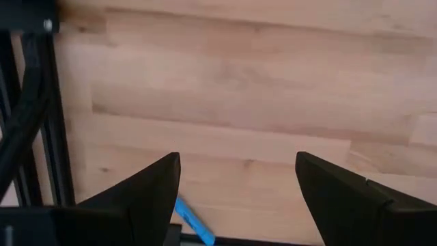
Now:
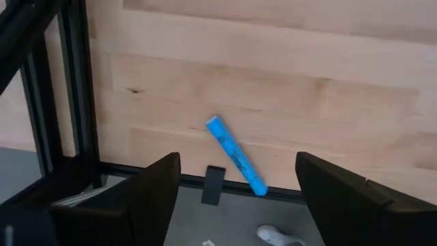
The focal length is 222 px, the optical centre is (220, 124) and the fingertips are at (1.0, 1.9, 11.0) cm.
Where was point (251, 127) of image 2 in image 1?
[198, 194]
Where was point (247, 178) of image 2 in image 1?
[197, 232]
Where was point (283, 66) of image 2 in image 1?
[218, 152]
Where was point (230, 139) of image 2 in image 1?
[182, 205]
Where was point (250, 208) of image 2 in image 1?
out of view
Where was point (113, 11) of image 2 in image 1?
[85, 115]
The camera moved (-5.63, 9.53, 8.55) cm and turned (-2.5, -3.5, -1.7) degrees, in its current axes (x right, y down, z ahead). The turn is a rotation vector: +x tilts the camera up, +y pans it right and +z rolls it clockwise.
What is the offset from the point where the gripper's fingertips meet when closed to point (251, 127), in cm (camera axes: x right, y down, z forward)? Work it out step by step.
Match in image 1: (198, 194)
Lens distortion: small
Corrected for the turn = (198, 194) rotated by (2.5, 3.5, 1.7) degrees = (210, 183)
Parallax in y = 183 − 127 = 56 px
Pixels from centre = 183 − 124 = 59 px
Depth = (focal length × move down − pixels from centre × move ahead) ÷ parallax = (222 × 9.53 − 59 × 8.55) ÷ 56 = (2115.66 − 504.45) ÷ 56 = 1611.21 ÷ 56 = 28.8 cm
Right of the camera = (x − centre x) × depth ÷ focal length = (251 − 220) × 28.8 ÷ 222 = 4.0 cm
Down from the camera = (y − centre y) × depth ÷ focal length = (127 − 124) × 28.8 ÷ 222 = 0.4 cm
From the fingertips = (right, down, depth) − fingertips = (4.0, 0.4, 28.8) − (1.0, 1.9, 11.0) = (3.0, -1.5, 17.8) cm
Is that point where the fingertips would close? no
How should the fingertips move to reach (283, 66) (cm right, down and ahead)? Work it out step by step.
Match in image 1: (218, 152)
Lens distortion: small
Corrected for the turn = (218, 152) rotated by (2.5, 3.5, 1.7) degrees = (231, 142)
Parallax in y = 142 − 66 = 76 px
Pixels from centre = 142 − 124 = 18 px
Depth = (focal length × move down − pixels from centre × move ahead) ÷ parallax = (222 × 9.53 − 18 × 8.55) ÷ 76 = (2115.66 − 153.9) ÷ 76 = 1961.76 ÷ 76 = 25.8 cm
Right of the camera = (x − centre x) × depth ÷ focal length = (283 − 220) × 25.8 ÷ 222 = 7.3 cm
Down from the camera = (y − centre y) × depth ÷ focal length = (66 − 124) × 25.8 ÷ 222 = -6.7 cm
From the fingertips = (right, down, depth) − fingertips = (7.3, -6.7, 25.8) − (1.0, 1.9, 11.0) = (6.3, -8.6, 14.8) cm
Is that point where the fingertips would close? no
